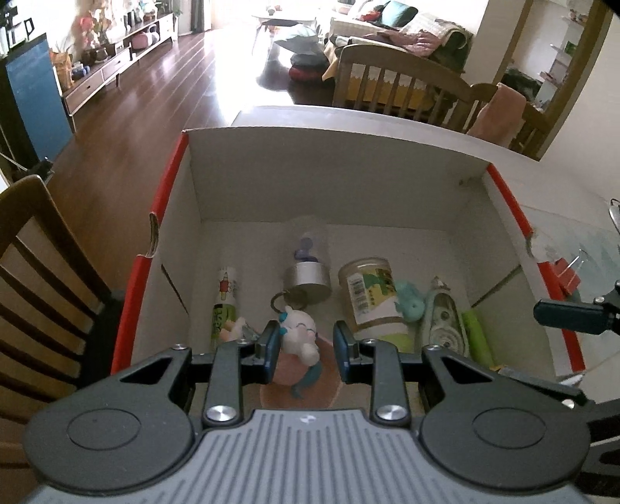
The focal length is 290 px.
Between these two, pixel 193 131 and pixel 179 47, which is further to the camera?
pixel 179 47

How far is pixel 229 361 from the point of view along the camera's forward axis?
0.089 metres

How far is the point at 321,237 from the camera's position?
285 mm

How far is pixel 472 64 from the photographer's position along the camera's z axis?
1.474 m

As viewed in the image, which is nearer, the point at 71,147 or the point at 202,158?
the point at 202,158

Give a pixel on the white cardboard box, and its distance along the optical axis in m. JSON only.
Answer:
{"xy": [341, 186], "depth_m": 0.257}

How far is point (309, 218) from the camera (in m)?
0.288

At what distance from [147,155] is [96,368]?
1.429 meters

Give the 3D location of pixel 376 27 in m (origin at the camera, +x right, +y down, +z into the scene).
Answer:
(0.574, -1.926, 1.803)

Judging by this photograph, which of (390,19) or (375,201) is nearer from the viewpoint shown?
(375,201)

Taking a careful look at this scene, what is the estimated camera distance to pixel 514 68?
2.352m

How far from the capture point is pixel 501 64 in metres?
1.419

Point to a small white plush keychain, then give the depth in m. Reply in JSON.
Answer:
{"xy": [298, 335], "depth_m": 0.178}

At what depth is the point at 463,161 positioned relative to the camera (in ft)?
0.764

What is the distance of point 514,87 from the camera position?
2312 mm

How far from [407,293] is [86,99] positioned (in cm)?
256.9

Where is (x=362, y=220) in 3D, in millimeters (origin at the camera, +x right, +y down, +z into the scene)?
(57, -40, 295)

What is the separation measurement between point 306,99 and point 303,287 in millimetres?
2172

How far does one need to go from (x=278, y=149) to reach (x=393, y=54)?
0.799 metres
